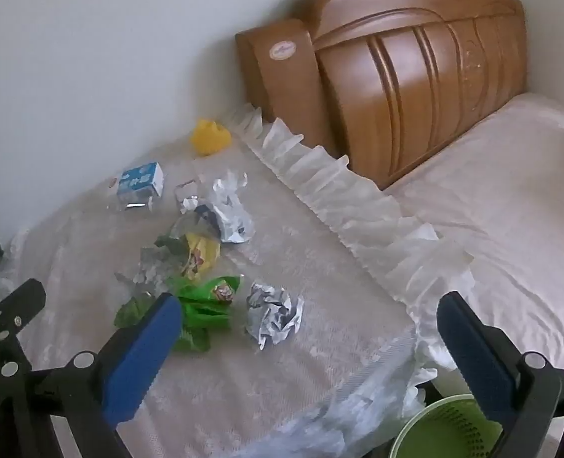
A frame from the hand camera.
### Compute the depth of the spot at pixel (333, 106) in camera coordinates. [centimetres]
63.9

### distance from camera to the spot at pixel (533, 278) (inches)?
22.4

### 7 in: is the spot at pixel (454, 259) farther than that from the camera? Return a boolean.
True

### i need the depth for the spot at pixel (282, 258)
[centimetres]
38.1

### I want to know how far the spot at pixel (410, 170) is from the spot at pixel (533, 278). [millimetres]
495

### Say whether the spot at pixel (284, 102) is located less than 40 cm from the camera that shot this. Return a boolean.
False

